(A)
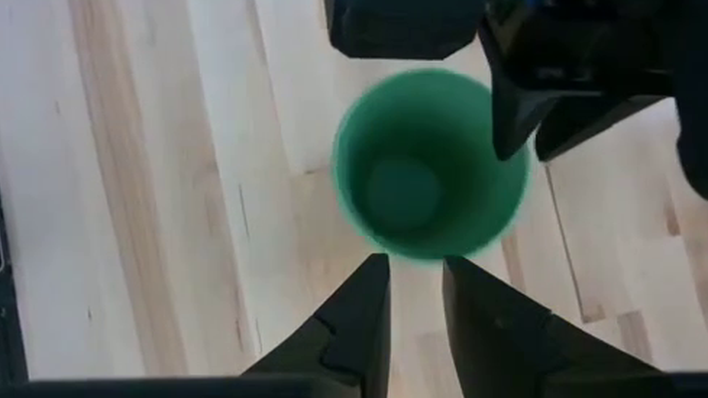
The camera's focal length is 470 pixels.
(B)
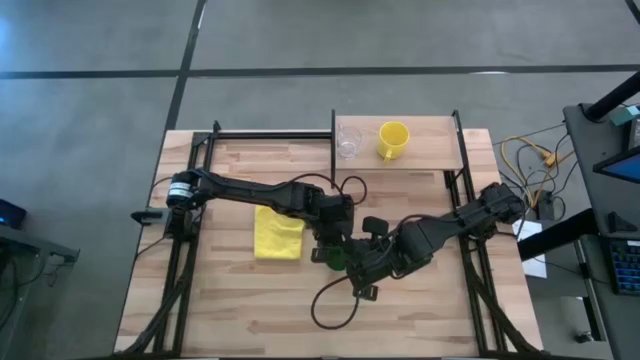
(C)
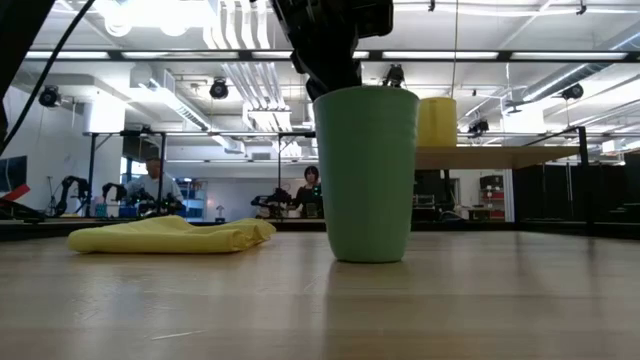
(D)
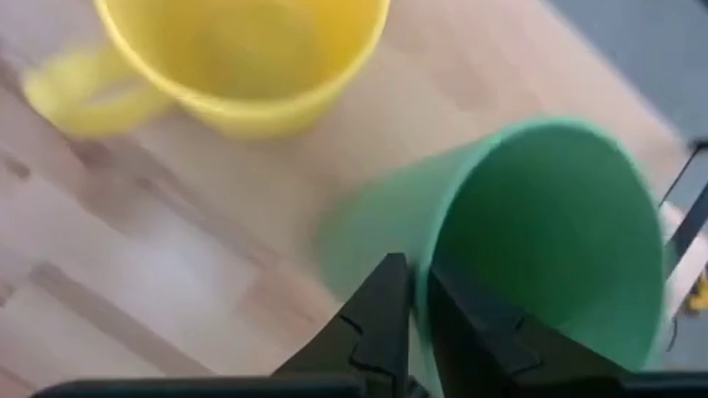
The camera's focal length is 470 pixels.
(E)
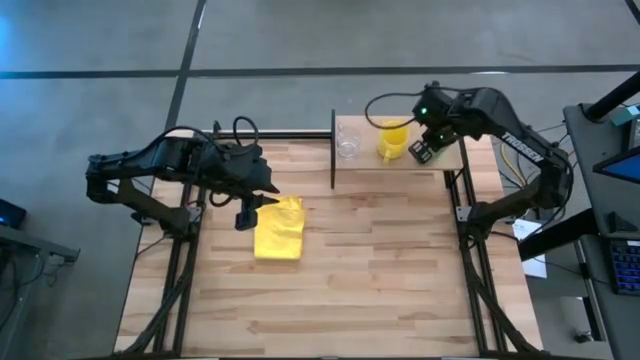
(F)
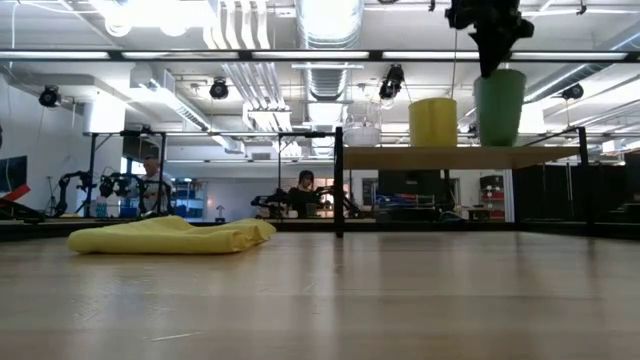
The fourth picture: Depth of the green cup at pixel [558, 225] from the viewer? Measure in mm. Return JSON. {"answer_mm": 156}
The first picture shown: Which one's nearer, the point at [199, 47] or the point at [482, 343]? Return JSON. {"answer": "point at [482, 343]"}
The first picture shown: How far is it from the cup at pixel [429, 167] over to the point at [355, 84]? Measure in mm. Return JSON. {"answer_mm": 79}
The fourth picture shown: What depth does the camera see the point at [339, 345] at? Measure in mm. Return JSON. {"answer_mm": 65}
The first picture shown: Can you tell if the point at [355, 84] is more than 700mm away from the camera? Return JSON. {"answer": false}
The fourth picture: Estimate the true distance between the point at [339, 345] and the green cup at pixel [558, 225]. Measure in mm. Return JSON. {"answer_mm": 116}
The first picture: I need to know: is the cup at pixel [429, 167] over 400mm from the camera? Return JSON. {"answer": false}
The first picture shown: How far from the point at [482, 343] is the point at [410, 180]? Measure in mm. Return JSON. {"answer_mm": 251}
